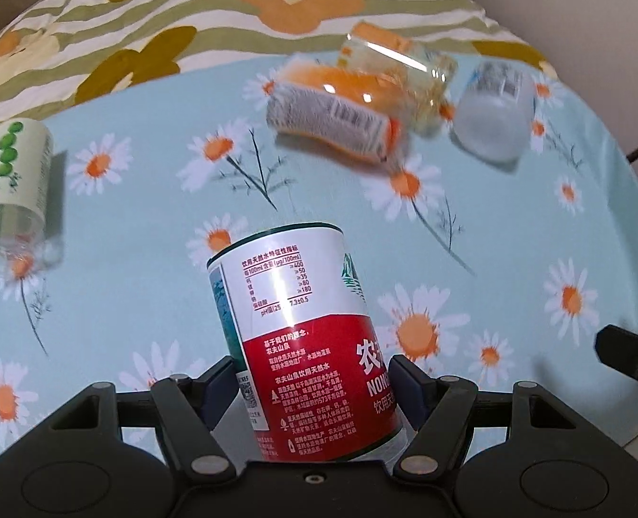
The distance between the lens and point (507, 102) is 20.3 centimetres.
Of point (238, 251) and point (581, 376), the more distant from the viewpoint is point (581, 376).
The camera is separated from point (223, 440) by 16.8 centimetres.
